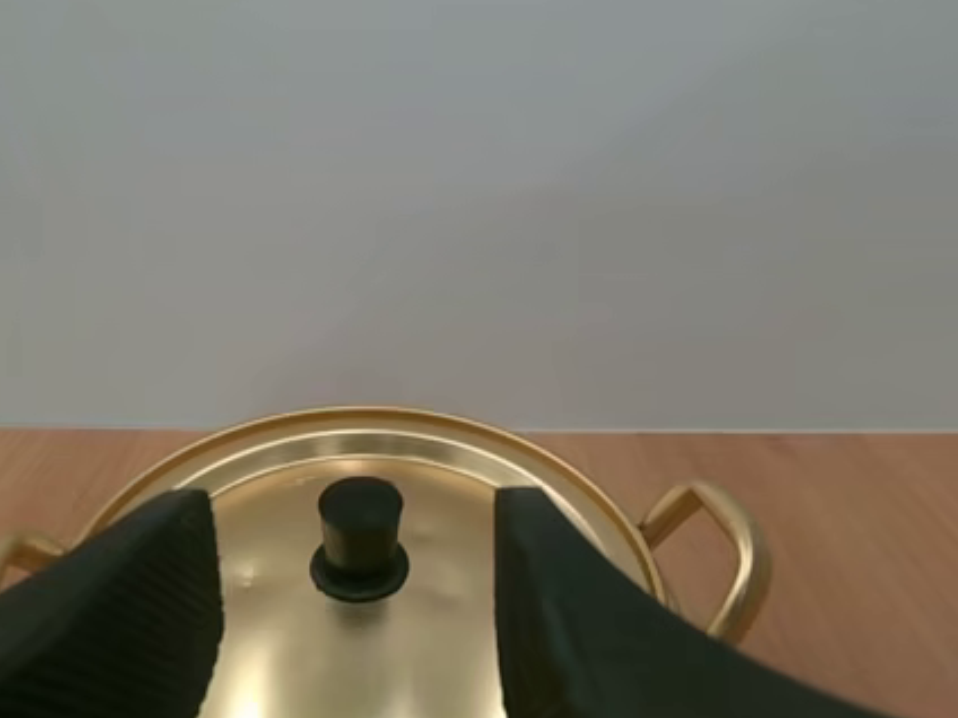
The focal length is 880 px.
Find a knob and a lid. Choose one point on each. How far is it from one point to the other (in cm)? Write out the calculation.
Knob: pixel (360, 538), depth ≈ 23.1 cm
Lid: pixel (392, 669), depth ≈ 21.7 cm
Difference in the image plane ≈ 3.0 cm
Depth difference = 23.1 - 21.7 = 1.4 cm
Distance = sqrt(difference in the image plane^2 + depth difference^2) = sqrt(3.0^2 + 1.4^2) = 3.3 cm
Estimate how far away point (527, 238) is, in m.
0.411
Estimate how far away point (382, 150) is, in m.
0.390
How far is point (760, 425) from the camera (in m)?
0.461
